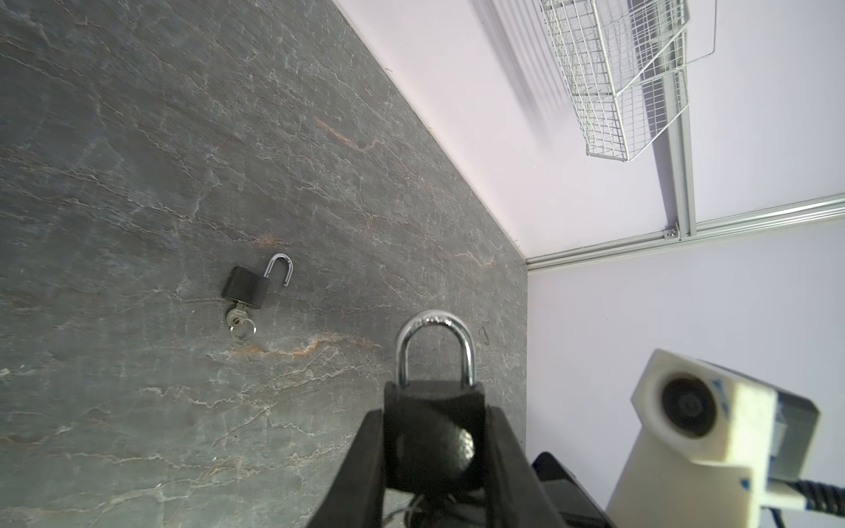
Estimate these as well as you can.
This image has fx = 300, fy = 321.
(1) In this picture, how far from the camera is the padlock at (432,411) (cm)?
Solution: Approximately 8.8 centimetres.
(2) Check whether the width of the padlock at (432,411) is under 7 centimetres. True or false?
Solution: True.
